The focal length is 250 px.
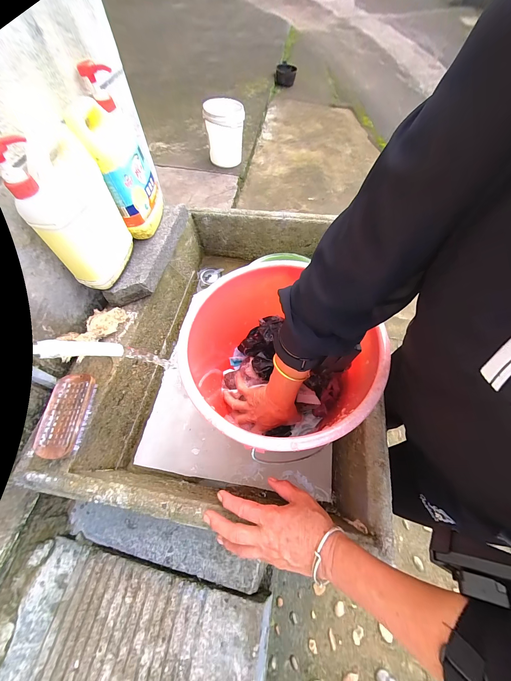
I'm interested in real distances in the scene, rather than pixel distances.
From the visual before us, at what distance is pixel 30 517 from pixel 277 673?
3.007 feet

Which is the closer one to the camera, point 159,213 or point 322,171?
point 159,213

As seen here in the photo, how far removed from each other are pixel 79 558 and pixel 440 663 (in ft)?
1.682

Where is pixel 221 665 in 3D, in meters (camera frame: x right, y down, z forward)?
(-0.044, 0.424, 0.326)

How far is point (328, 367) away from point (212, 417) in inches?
7.11

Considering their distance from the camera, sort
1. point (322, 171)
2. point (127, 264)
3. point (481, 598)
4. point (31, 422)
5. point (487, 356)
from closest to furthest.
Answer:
point (487, 356)
point (481, 598)
point (31, 422)
point (127, 264)
point (322, 171)

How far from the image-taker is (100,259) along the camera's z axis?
460mm

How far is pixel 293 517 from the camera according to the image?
30.9 centimetres

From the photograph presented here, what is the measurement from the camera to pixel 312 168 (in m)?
2.426

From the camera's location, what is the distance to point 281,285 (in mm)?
473

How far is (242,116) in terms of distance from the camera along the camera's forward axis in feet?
6.990

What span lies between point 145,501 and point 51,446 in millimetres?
168

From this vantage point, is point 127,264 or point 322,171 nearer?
point 127,264

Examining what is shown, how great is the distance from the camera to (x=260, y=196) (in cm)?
207.0

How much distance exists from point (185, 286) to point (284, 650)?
1.190 m

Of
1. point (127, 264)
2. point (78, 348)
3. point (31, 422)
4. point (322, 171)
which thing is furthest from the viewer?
point (322, 171)

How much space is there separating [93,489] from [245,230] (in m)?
0.672

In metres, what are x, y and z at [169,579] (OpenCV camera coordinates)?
(-0.132, 0.367, 0.383)

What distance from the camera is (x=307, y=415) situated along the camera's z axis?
53.7 centimetres

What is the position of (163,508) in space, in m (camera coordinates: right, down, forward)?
(-0.131, 0.238, 0.355)

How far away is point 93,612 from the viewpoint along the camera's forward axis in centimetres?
38.2

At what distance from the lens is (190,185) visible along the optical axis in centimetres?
200.1

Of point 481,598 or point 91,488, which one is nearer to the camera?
point 481,598
